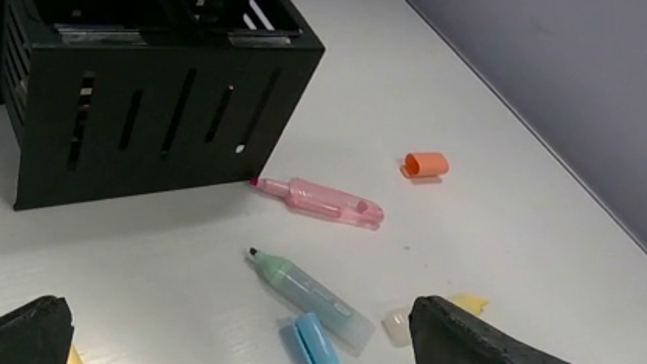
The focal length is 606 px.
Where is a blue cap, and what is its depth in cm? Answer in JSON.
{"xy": [308, 346], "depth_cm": 38.8}
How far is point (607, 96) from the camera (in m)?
0.698
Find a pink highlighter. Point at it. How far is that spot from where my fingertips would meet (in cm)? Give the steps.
Where the fingertips would meet: pixel (237, 308), depth ≈ 14.9 cm
Pink highlighter: pixel (320, 200), depth ≈ 48.6 cm
Forward = object depth − fingertip depth = 48.6 − 14.9 = 33.7 cm
Right of the fingertips ≈ 5.3 cm
Down from the fingertips ≈ -4.9 cm
Straight-line distance = √(forward² + right² + down²) = √(33.7² + 5.3² + (-4.9)²) = 34.5 cm
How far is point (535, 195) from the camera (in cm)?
63.0
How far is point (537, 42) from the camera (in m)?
0.750
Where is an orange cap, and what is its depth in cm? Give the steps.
Pixel: (426, 165)
Opposite edges: (402, 165), (448, 165)
Apparent size = 448 − 402 = 46 px
Real size ≈ 4.5 cm
Distance from the camera = focal length × real size ÷ apparent size = 606 × 4.5 ÷ 46 = 59.3 cm
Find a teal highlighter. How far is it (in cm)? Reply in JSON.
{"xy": [308, 300], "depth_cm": 41.6}
